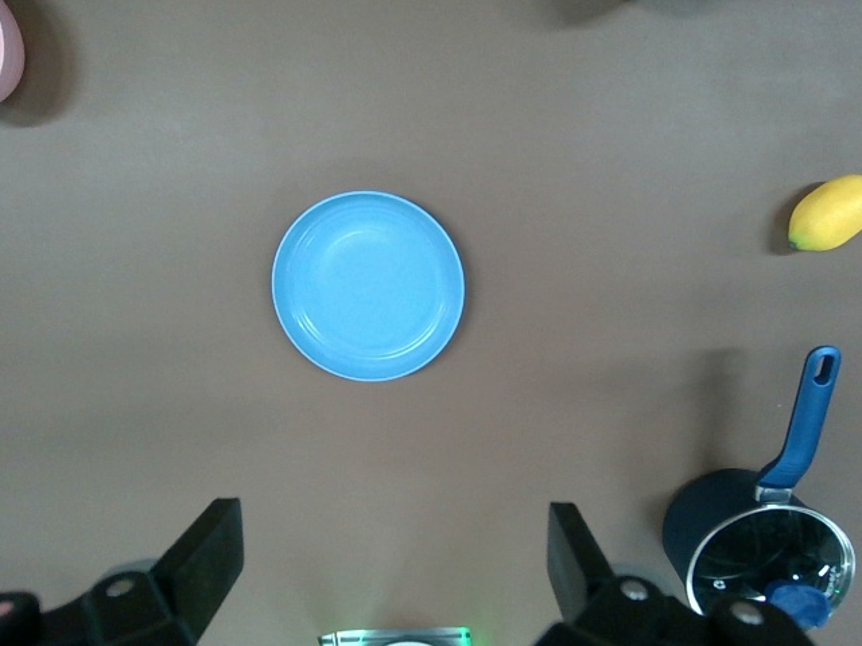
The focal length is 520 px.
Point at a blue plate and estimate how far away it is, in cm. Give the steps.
Location: (367, 269)
Endpoints: (272, 285), (463, 285)
Size in the image = 463 - 272 = 191 px
Real size: about 20.1 cm
Depth = focal length * real size / size in the image = 520 * 20.1 / 191 = 54.7 cm
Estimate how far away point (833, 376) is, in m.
0.480
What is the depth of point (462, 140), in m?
0.524
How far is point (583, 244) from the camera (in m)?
0.547
